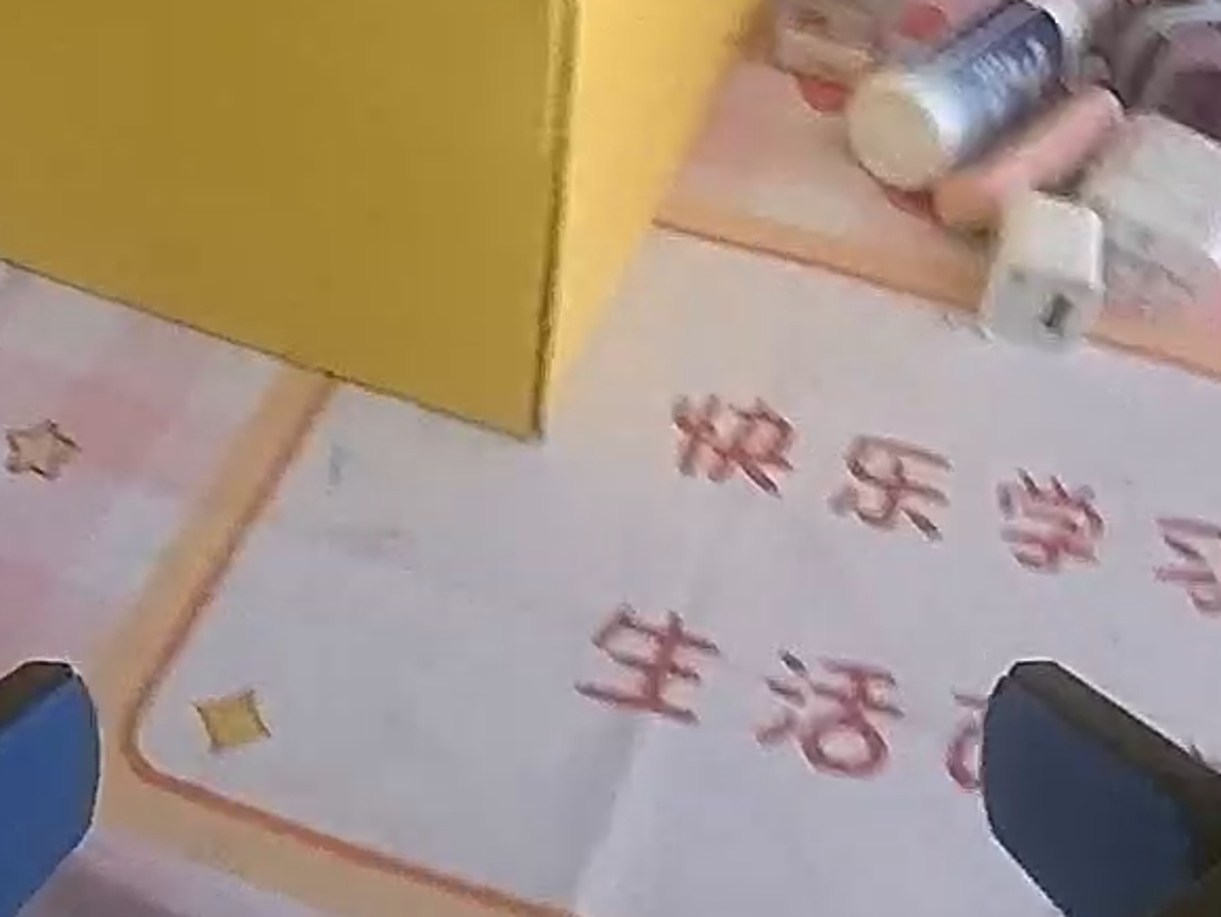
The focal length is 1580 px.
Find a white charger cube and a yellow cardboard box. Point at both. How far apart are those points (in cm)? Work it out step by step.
White charger cube: at (1043, 261), depth ≈ 36.2 cm
Yellow cardboard box: at (210, 49), depth ≈ 30.2 cm
Difference across the image ≈ 19.0 cm
Depth difference = 36.2 - 30.2 = 6.0 cm
Straight-line distance = √(difference across the image² + depth difference²) = √(19.0² + 6.0²) = 19.9 cm
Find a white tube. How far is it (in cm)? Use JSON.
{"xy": [974, 78], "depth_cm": 40.5}
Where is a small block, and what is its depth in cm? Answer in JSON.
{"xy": [840, 7], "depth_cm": 45.5}
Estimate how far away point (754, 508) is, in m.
0.335
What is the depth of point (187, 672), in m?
0.298
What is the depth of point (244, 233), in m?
0.335
